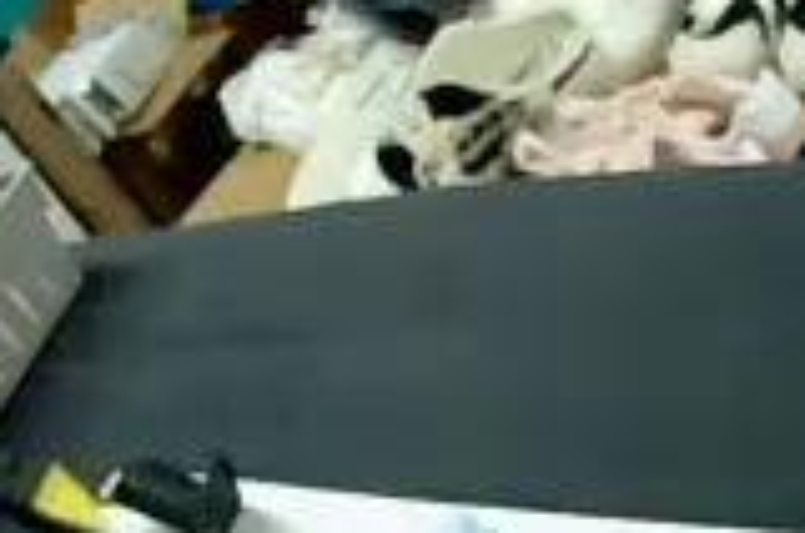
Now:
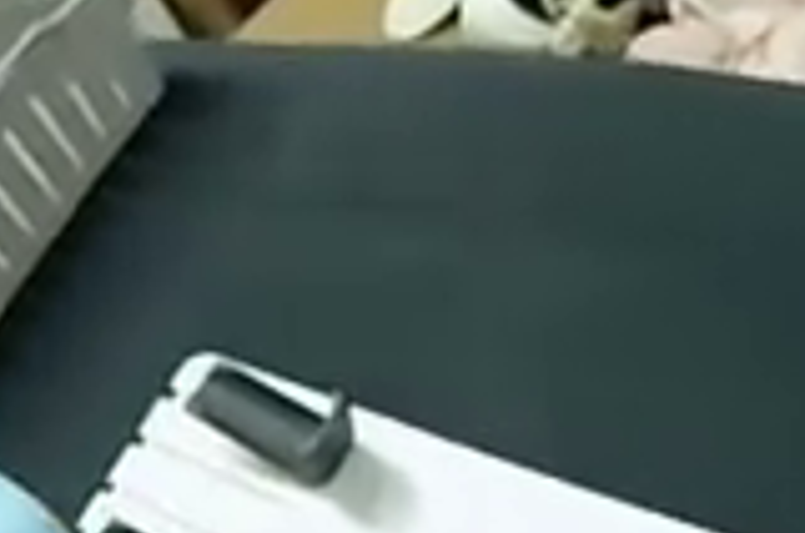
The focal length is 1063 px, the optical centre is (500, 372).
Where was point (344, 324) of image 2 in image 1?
[240, 424]
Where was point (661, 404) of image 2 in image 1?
[483, 431]
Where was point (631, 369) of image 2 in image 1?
[458, 411]
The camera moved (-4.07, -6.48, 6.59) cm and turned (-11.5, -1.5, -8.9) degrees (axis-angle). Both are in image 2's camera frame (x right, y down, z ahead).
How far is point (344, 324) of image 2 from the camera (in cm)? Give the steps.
Same point in image 1: (240, 424)
Lens distortion: small
With the camera's turn undone = (240, 424) rotated by (11.5, 1.5, 8.9) degrees = (278, 171)
Parallax in y = 171 - 324 = -153 px
Pixels from centre = 171 - 372 = -201 px
Depth = (focal length * move down - pixels from centre * move ahead) / parallax = (1063 * (-6.48) - (-201) * 6.59) / (-153) = (-6888.24 - (-1324.59)) / (-153) = -5563.65 / (-153) = 36.4 cm
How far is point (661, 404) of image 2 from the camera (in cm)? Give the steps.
Same point in image 1: (483, 431)
Lens distortion: small
With the camera's turn undone = (483, 431) rotated by (11.5, 1.5, 8.9) degrees = (518, 216)
Parallax in y = 216 - 404 = -188 px
Pixels from centre = 216 - 372 = -156 px
Depth = (focal length * move down - pixels from centre * move ahead) / parallax = (1063 * (-6.48) - (-156) * 6.59) / (-188) = (-6888.24 - (-1028.04)) / (-188) = -5860.2 / (-188) = 31.2 cm
